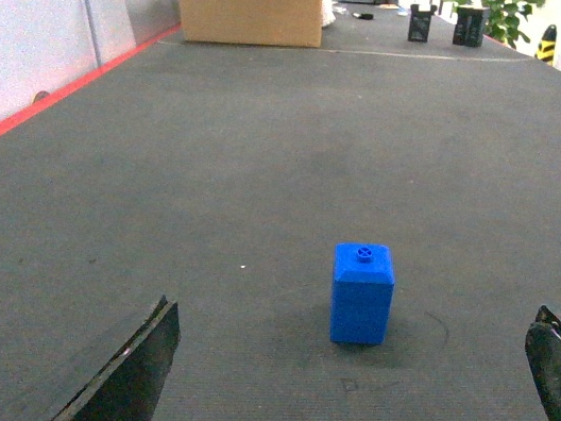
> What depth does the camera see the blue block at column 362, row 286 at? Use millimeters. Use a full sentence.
In camera coordinates, the blue block at column 362, row 286 has a depth of 316 mm.
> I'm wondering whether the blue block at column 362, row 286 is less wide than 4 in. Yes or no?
Yes.
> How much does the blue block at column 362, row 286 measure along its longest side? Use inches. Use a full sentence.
In real life, the blue block at column 362, row 286 is about 3.2 in long.
